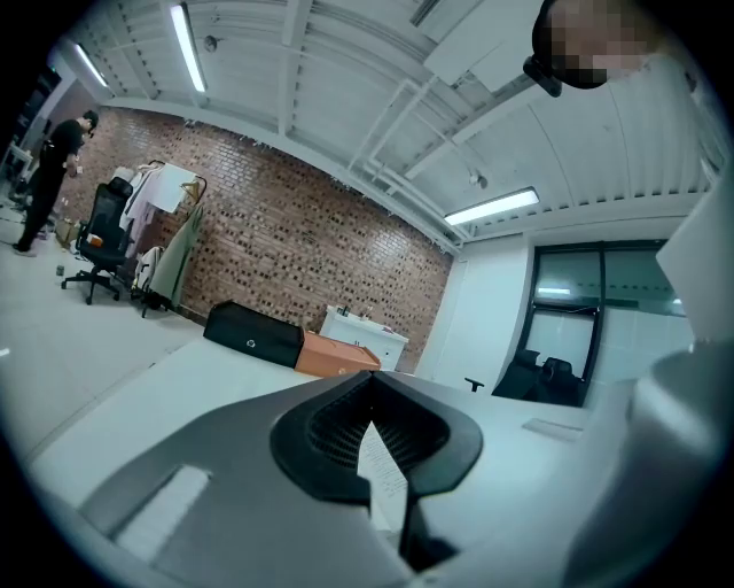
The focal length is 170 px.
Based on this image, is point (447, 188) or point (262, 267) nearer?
point (262, 267)

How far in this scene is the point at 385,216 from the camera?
95.80 inches

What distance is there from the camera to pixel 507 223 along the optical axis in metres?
2.076

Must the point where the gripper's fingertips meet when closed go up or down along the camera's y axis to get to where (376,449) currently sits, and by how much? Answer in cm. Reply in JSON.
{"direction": "down", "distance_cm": 17.5}

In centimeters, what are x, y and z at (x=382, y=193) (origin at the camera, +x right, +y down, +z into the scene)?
(19.8, -140.5, 229.8)

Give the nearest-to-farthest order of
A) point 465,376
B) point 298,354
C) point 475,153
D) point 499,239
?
1. point 298,354
2. point 475,153
3. point 465,376
4. point 499,239

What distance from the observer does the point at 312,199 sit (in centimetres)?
200.7

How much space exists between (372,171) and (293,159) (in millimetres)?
1079

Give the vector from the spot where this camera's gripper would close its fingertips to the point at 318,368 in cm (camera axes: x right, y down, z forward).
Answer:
(-13.6, 14.3, 29.7)

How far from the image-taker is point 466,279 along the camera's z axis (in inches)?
102.88

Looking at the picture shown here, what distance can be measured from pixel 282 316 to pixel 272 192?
154.2cm

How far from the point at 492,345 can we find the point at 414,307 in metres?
1.256

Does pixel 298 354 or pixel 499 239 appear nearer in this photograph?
pixel 298 354

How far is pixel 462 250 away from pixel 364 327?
2.342 metres

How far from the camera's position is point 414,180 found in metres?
2.157

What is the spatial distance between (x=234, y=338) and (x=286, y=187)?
2.207 m

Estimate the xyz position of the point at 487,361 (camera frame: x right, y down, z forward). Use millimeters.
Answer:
(1474, 872, 1803)

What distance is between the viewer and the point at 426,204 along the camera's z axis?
2.264 meters

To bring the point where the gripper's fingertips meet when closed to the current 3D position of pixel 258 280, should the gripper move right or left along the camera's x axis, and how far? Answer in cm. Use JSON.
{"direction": "left", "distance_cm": 129.6}

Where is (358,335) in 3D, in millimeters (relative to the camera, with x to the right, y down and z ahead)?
(-114, 497, 1860)

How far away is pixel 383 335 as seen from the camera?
1970mm

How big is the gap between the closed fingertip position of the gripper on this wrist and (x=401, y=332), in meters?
2.633

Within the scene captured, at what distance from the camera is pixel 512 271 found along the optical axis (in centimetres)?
193.6

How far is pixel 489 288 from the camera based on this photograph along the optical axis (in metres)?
2.180

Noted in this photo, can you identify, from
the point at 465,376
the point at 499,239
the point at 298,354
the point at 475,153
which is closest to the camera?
the point at 298,354

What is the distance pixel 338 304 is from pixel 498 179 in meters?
2.506

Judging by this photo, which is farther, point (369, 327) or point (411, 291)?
point (411, 291)
